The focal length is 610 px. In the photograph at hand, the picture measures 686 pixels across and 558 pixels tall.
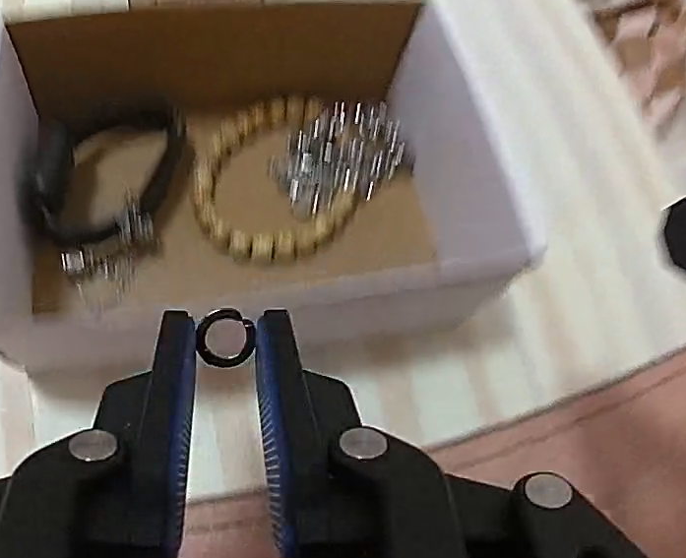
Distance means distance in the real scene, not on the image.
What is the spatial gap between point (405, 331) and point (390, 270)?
2.7cm

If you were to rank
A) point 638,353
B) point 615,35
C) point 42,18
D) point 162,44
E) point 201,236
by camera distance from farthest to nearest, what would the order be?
point 615,35, point 638,353, point 201,236, point 162,44, point 42,18

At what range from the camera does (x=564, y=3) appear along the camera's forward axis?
35.6 cm

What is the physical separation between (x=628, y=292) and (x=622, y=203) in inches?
2.01

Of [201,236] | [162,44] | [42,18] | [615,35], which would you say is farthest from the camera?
[615,35]

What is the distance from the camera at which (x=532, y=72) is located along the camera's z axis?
322mm

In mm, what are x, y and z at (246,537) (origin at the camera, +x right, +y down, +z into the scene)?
(-31, 96, 207)

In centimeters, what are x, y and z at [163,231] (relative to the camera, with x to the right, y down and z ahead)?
(-7.3, -1.9, 23.8)

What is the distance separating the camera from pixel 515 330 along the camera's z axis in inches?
10.26

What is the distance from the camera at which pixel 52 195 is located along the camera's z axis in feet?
0.671

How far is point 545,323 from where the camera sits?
26.5cm

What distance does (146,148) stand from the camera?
249 millimetres

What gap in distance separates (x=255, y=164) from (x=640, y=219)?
207 mm

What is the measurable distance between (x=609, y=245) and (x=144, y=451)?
0.883ft

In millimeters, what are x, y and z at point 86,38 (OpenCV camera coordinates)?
(-97, -90, 202)

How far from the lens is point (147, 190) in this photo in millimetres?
227

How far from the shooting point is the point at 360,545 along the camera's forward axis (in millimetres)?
72

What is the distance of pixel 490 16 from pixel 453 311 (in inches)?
7.86

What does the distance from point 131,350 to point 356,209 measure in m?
0.117

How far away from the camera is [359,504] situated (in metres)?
0.077

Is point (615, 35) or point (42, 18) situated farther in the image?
point (615, 35)

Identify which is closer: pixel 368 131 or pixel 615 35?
pixel 368 131

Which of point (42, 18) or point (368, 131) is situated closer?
point (42, 18)
